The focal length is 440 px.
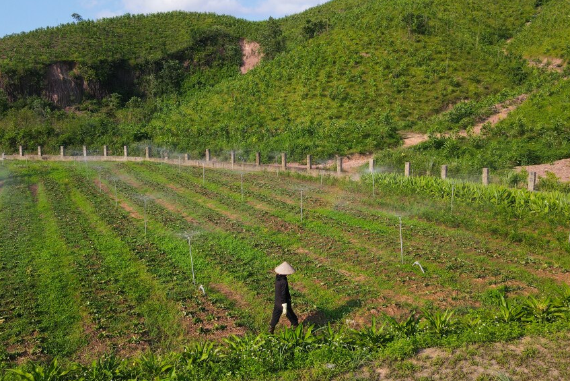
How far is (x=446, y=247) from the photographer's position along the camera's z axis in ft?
44.2

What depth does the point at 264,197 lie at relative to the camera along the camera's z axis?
1998cm

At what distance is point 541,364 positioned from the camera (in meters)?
7.38

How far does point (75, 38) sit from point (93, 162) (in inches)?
1478

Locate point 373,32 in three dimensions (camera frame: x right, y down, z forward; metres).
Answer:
(9.60, -17.22, 49.01)

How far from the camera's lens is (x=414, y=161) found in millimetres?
24497

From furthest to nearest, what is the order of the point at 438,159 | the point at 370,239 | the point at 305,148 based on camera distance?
the point at 305,148 > the point at 438,159 > the point at 370,239

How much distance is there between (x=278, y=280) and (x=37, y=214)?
1347cm

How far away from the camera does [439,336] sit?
27.0 ft

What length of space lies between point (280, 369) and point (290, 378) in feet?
1.09

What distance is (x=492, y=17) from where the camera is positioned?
51530 mm

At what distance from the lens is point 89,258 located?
42.0 ft

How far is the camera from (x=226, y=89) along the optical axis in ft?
159

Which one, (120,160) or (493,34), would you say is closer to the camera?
(120,160)

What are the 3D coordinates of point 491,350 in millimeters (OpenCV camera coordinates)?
(3536, 2737, 7787)

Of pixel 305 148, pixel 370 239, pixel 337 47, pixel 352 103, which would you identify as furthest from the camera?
pixel 337 47

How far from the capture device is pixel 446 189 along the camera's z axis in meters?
18.4

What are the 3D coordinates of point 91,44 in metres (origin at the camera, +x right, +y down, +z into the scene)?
(-26.34, -19.92, 59.12)

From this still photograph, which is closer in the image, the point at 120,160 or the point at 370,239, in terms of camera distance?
the point at 370,239

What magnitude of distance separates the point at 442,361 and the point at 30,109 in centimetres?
5069

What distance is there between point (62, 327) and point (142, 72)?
54.3 meters

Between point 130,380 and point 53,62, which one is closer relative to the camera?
point 130,380

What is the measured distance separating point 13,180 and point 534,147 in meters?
29.5
